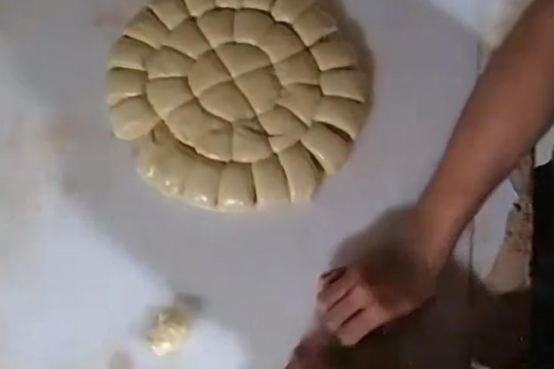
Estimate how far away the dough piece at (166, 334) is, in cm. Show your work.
Endpoints: (183, 309), (158, 356)
Physical span ≈ 5.6 cm
Span in pixels = √((183 - 158)² + (356 - 309)²) = 53 px
Focal length ≈ 520 px
Distance = focal length × physical span / span in pixels = 520 × 5.6 / 53 = 54.9 cm
